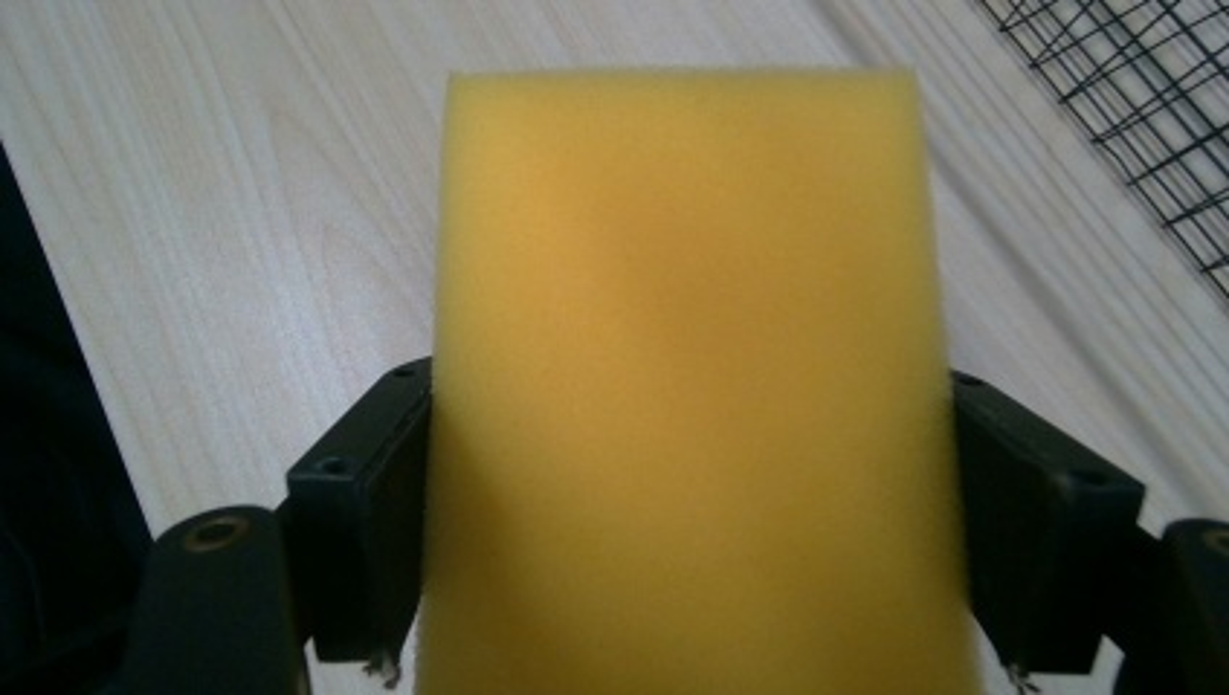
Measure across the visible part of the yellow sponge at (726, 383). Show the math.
Actual size ≈ 6.9 cm
Endpoints: (436, 383), (946, 383)
Size in the image = 946 - 436 = 510 px
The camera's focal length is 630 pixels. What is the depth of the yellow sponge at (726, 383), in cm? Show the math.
Distance = focal length × actual size / size in the image = 630 × 6.9 / 510 = 8.5 cm
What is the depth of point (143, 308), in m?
0.164
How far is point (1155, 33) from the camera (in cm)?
16.8
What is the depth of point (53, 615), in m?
0.196
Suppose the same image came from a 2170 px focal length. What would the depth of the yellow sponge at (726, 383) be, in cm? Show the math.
Distance = focal length × actual size / size in the image = 2170 × 6.9 / 510 = 29.4 cm
